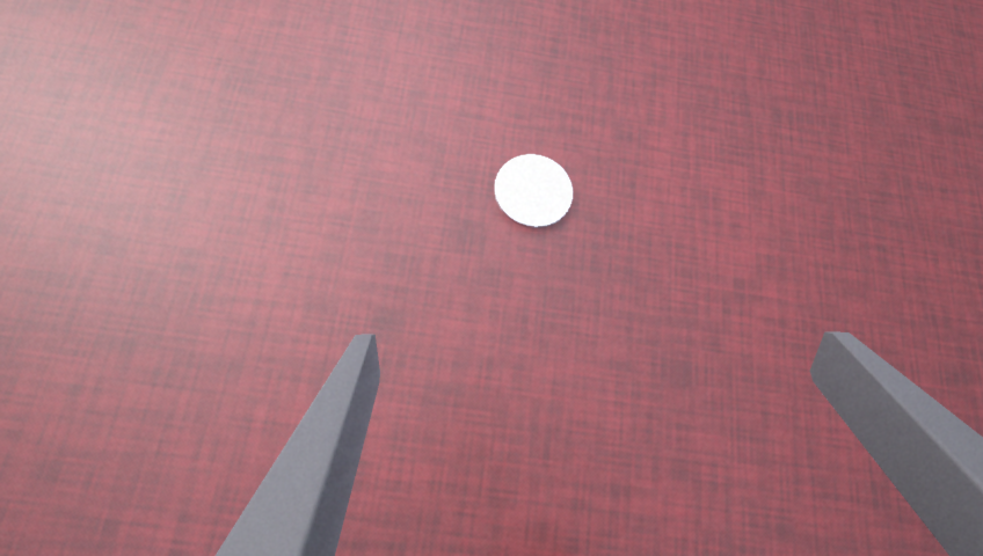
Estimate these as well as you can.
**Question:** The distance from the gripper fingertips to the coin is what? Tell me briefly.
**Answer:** Around 0.082 meters to the coin.

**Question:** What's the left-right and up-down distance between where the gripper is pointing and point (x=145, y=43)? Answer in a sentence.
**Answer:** Slide 0.121 meters to the left and 0.035 meters up.

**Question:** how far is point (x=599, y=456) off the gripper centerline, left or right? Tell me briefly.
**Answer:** 0.011 meters to the right to line up with point (x=599, y=456).

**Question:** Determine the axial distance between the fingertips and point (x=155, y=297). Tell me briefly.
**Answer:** Estimated 0.049 meters.

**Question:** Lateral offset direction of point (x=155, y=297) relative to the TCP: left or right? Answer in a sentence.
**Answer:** The answer is left.

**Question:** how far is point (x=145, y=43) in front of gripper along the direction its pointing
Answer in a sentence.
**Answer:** Point (x=145, y=43) is 0.106 meters ahead.

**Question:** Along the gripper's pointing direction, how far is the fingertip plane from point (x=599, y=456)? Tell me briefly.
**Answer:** Estimated 0.029 meters.

